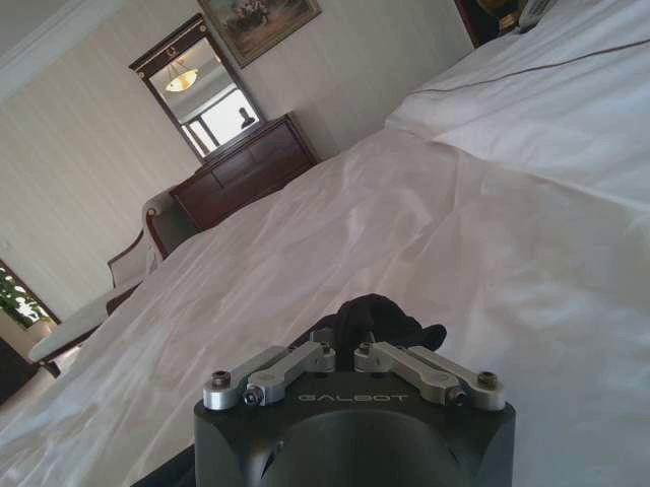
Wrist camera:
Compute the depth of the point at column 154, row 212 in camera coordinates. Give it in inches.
119.1 inches

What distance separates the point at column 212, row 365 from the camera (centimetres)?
55.9 centimetres

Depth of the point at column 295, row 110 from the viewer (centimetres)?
345.4 centimetres

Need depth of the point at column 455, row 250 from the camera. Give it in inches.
17.2 inches

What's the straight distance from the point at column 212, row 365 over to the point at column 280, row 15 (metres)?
3.335 metres

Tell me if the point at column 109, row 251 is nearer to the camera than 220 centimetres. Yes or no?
no

